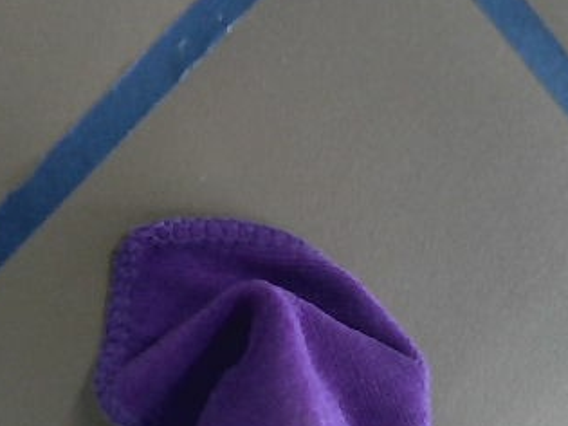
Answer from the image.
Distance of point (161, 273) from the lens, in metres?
From where the picture was taken, point (161, 273) is about 0.195 m away.
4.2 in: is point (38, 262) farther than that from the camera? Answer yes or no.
Yes.
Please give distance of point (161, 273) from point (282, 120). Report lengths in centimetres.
Point (161, 273) and point (282, 120) sit about 4.7 cm from each other.
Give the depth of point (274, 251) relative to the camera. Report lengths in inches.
Point (274, 251) appears at a camera distance of 7.9 in.
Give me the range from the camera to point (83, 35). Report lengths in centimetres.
Relative to the camera, point (83, 35) sits at a depth of 18.8 cm.
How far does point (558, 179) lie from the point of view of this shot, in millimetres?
The z-distance from the camera to point (558, 179) is 222 mm.
